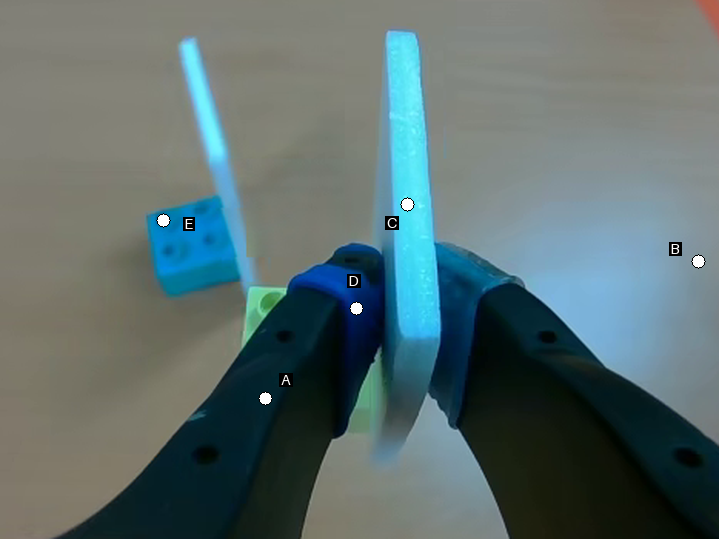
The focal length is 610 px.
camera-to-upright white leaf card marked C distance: 10.3 centimeters.
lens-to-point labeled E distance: 23.4 centimeters.
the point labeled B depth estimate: 27.4 centimeters.
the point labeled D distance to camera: 10.3 centimeters.
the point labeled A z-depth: 7.6 centimeters.
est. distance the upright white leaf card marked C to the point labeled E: 15.6 centimeters.
